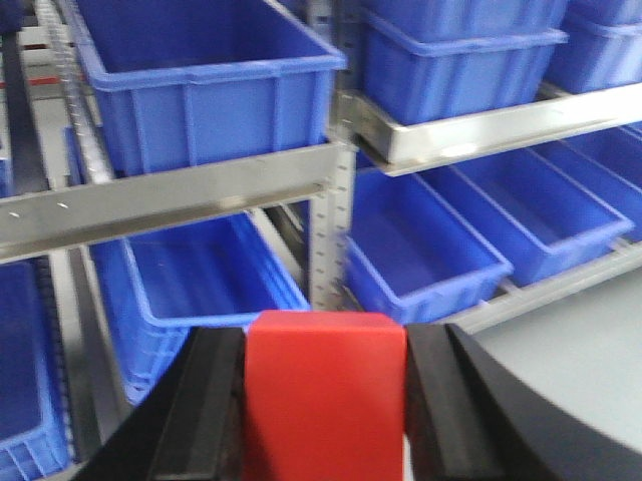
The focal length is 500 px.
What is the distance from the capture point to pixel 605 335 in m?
1.545

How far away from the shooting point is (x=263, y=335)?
0.101 meters

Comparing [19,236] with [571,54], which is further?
[571,54]

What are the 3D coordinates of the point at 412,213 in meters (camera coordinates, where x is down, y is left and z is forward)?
(-0.027, -0.280, 1.505)

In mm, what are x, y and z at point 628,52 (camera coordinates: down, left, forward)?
(-383, -691, 1122)

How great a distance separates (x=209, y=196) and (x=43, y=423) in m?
0.462

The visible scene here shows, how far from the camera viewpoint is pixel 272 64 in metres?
0.710

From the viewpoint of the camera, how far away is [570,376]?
4.593 ft

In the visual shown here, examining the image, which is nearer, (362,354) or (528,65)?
(362,354)

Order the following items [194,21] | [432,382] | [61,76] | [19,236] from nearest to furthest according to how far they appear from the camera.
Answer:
[432,382] < [19,236] < [61,76] < [194,21]

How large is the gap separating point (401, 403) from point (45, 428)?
0.895 m

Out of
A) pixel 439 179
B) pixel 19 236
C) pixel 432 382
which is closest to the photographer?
pixel 432 382

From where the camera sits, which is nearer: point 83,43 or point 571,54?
point 83,43

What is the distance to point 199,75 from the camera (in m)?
0.658

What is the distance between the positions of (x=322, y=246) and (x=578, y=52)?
691 mm

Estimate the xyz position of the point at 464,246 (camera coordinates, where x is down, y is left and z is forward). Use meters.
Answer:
(0.063, -0.386, 1.327)

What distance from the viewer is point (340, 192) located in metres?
1.075

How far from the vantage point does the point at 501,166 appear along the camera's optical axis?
5.713 ft

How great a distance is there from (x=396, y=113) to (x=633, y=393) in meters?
1.055

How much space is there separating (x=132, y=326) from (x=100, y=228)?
0.239m

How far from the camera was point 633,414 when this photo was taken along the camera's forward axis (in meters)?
1.290

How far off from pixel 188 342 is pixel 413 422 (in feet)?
0.165

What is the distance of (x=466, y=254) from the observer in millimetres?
1322
